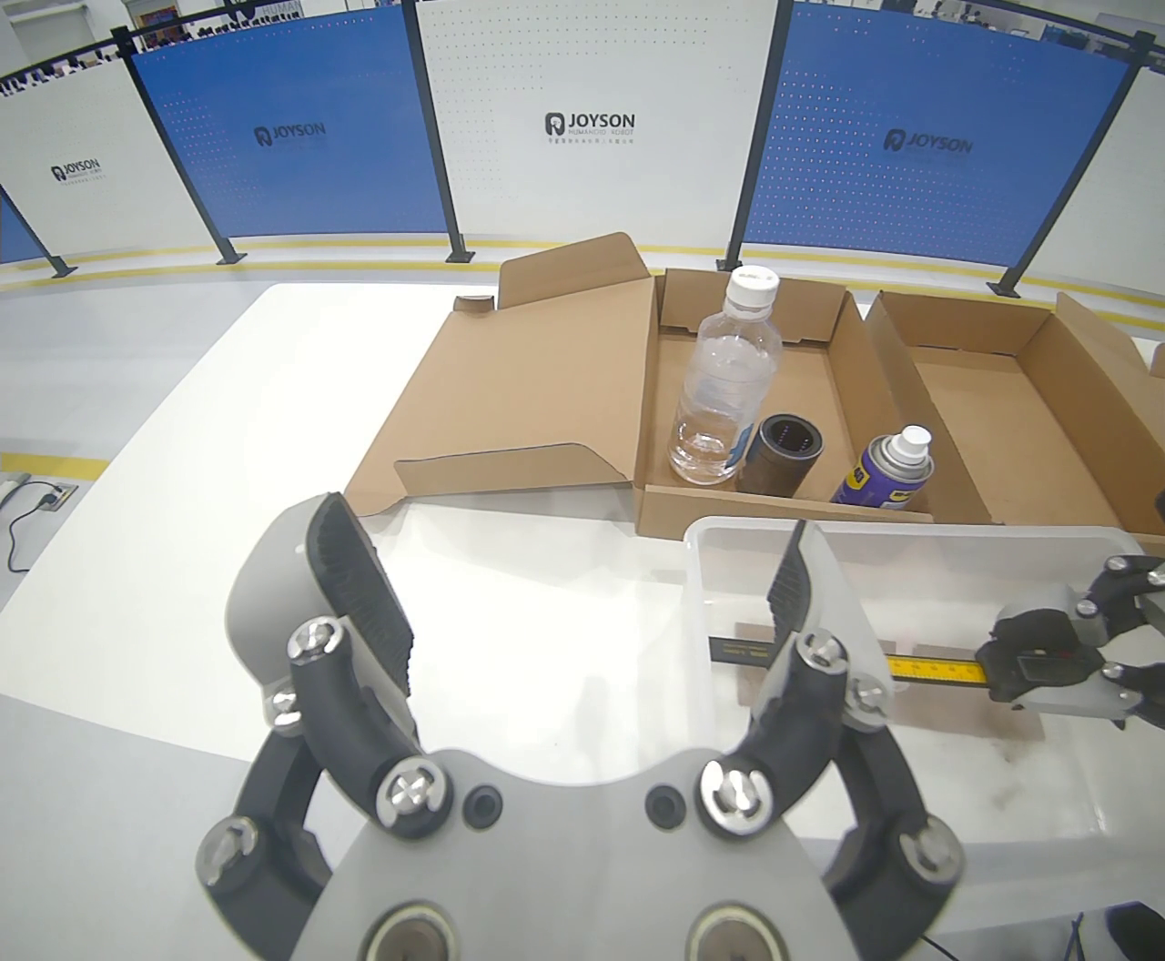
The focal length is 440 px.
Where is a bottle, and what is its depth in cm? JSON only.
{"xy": [738, 345], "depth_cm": 29.1}
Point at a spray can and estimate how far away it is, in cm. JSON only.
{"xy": [896, 465], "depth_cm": 28.6}
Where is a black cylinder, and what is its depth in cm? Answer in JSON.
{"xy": [786, 445], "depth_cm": 35.9}
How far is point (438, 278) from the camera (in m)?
2.281
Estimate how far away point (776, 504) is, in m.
0.309
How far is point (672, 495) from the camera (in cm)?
32.1
